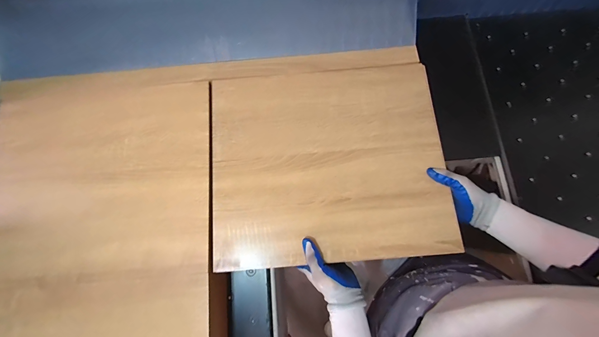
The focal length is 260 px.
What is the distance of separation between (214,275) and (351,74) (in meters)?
0.475

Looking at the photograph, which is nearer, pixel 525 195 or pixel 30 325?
pixel 30 325

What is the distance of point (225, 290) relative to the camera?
54.7 centimetres

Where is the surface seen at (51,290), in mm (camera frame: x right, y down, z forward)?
(-440, 216, 459)

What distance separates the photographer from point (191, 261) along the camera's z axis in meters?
0.469

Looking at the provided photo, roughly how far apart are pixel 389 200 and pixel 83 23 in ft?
2.326

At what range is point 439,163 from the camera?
19.64 inches

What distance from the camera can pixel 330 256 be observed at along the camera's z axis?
0.469 meters

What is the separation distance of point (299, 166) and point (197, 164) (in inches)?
7.87

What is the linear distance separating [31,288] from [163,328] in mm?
249

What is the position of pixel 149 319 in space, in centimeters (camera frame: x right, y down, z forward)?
(-26.1, 26.2, 45.1)

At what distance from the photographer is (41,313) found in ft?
1.471

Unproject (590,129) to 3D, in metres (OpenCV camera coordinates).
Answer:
(0.703, -0.095, 0.625)

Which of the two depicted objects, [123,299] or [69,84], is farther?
[69,84]

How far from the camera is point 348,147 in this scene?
0.508 meters

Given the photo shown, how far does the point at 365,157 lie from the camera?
1.653ft

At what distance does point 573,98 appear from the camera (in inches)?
25.12

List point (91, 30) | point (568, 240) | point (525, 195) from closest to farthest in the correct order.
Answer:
1. point (568, 240)
2. point (91, 30)
3. point (525, 195)

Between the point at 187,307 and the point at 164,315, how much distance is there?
4.2 centimetres

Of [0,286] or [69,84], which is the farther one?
[69,84]

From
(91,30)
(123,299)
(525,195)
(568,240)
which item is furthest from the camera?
(525,195)

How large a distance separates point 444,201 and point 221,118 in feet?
1.513

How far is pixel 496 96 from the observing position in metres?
0.653
